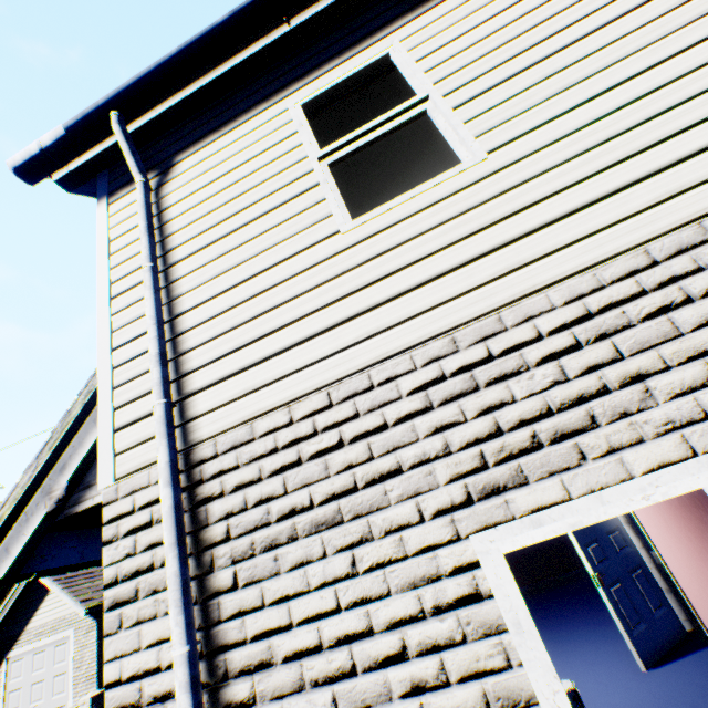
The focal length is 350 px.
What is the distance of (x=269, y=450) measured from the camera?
203cm

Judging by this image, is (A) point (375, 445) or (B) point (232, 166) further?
(B) point (232, 166)

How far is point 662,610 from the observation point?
5.18 metres

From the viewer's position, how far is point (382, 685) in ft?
4.93

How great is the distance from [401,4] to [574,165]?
7.70 ft

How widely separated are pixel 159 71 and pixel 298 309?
9.02 feet

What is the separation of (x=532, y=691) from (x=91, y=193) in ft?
17.8

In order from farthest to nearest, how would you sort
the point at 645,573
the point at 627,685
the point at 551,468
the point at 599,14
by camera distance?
the point at 645,573 → the point at 627,685 → the point at 599,14 → the point at 551,468

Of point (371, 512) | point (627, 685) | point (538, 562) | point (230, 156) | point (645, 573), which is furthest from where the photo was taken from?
point (538, 562)

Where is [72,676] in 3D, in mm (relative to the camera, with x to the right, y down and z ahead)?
(-9966, 11415, 12531)

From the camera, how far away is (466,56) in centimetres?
260

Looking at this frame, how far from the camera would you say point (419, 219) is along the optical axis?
2242mm

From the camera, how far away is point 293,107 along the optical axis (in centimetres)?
302

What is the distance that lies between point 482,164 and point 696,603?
5780 mm

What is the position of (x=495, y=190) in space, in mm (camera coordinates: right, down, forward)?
(853, -987, 2141)

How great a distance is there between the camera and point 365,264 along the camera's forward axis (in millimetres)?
2258

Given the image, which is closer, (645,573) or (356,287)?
(356,287)

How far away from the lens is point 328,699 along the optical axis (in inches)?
60.9

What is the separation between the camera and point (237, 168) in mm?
3008

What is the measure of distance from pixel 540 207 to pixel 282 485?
2123 mm

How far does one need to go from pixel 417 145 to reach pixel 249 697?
17.5 feet

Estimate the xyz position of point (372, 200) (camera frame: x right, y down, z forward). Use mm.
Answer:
(263, -2211, 5109)
